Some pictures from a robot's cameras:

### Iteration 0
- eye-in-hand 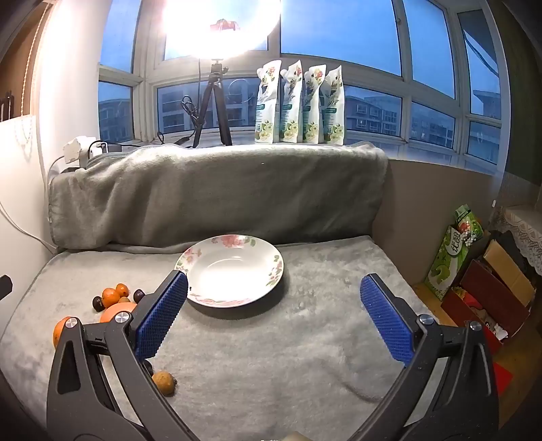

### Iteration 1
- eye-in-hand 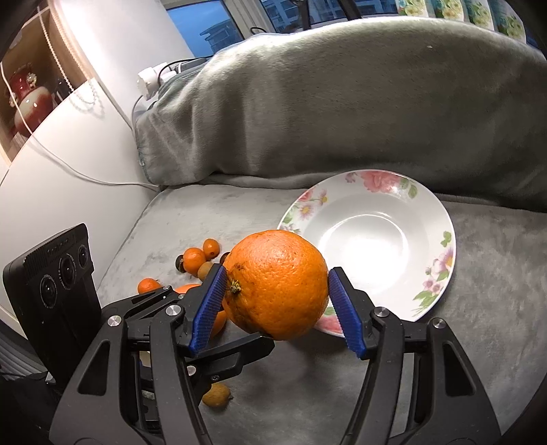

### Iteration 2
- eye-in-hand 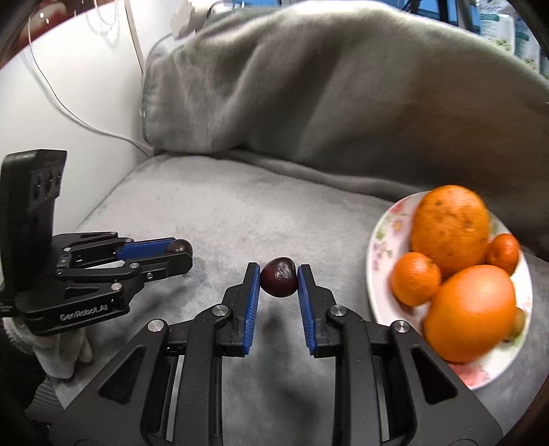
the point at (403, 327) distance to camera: 6.2cm
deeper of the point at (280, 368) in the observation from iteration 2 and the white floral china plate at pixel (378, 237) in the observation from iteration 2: the white floral china plate at pixel (378, 237) in the observation from iteration 2
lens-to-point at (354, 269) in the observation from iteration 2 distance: 15.9cm
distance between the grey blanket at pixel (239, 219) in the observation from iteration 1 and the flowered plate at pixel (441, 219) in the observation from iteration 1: 25.8cm
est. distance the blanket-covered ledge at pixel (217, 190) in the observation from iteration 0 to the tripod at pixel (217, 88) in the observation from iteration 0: 23.1cm
